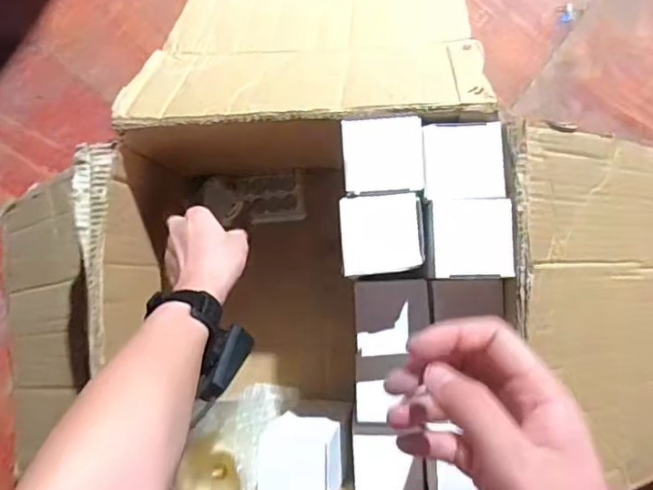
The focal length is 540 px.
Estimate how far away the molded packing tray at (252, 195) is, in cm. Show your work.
Endpoints: (196, 202), (304, 193)
Actual size ≈ 14.5 cm
Apparent size = √((304 - 196)² + (202 - 193)²) = 108 px
Distance from the camera = focal length · actual size / apparent size = 540 · 14.5 / 108 = 72.5 cm
